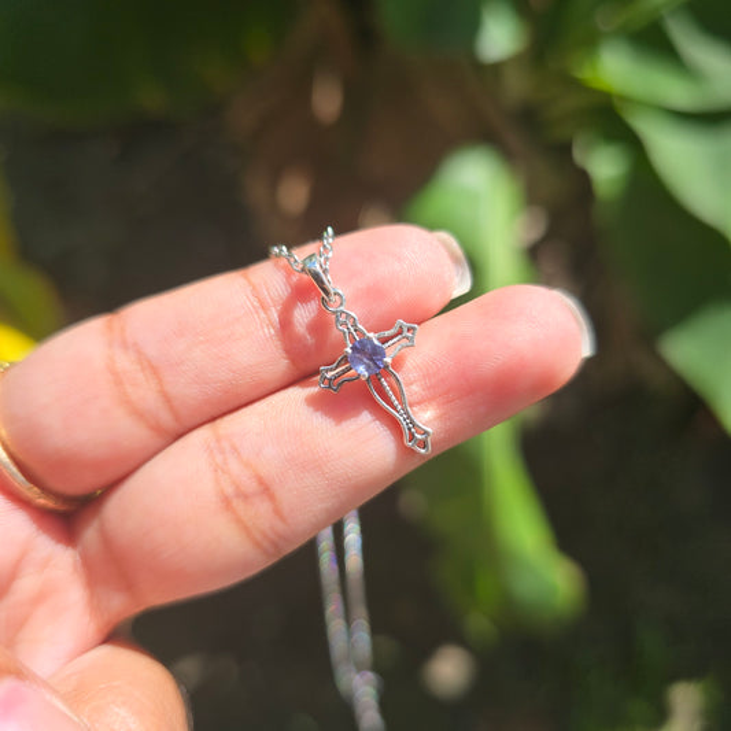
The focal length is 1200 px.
the silver cross pendant depth from viewpoint:
146 mm
pixel <669, 296> depth from viewpoint:
181 mm
the pendant loop depth from viewpoint:
148 mm
pixel <488, 512> depth from viewpoint:
178 mm
